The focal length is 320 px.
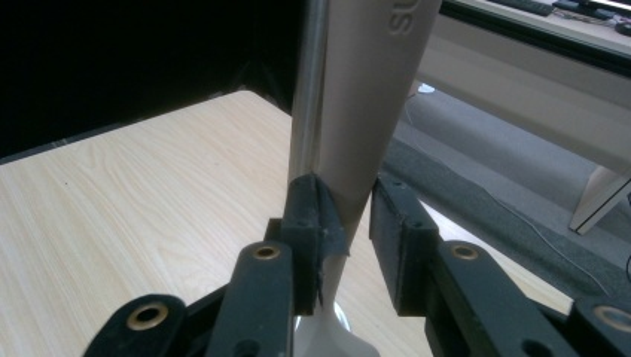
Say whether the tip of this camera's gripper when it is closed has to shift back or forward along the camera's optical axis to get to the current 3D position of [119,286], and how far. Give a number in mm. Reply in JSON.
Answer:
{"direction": "forward", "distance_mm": 257}

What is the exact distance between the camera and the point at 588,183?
1702mm

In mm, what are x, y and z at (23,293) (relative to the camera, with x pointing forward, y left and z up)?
(349, 316, -126)

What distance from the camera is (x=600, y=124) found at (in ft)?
4.18

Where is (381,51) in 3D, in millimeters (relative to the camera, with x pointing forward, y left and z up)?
(66, -14, 26)

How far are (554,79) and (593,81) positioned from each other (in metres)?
0.12

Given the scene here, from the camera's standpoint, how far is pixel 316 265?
7.6cm

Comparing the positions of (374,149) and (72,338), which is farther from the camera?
(72,338)

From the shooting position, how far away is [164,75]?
99.6 cm

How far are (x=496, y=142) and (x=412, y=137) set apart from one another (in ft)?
1.82

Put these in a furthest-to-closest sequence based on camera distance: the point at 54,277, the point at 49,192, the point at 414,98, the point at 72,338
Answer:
1. the point at 414,98
2. the point at 49,192
3. the point at 54,277
4. the point at 72,338

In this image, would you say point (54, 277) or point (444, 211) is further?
point (444, 211)

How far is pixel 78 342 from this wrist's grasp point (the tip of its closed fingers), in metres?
0.36

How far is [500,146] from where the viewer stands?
1945mm

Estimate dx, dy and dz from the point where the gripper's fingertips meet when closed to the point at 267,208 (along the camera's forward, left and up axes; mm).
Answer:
(373, 80, -40)

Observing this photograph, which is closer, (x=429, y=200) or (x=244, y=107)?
(x=244, y=107)

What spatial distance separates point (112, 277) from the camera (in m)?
0.38

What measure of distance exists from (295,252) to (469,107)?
2.49 meters

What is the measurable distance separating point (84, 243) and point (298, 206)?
43.4 centimetres

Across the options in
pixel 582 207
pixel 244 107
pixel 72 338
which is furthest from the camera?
pixel 582 207

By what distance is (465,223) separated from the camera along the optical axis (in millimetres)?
1432

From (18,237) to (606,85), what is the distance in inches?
67.95

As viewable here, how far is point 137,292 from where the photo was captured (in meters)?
0.37

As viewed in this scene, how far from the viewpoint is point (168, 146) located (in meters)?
0.56

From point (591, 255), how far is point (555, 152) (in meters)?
0.81

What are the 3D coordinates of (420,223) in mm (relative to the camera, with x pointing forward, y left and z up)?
(76, -25, -11)

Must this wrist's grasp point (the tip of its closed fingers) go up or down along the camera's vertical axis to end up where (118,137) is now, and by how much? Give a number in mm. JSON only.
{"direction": "up", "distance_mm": 77}
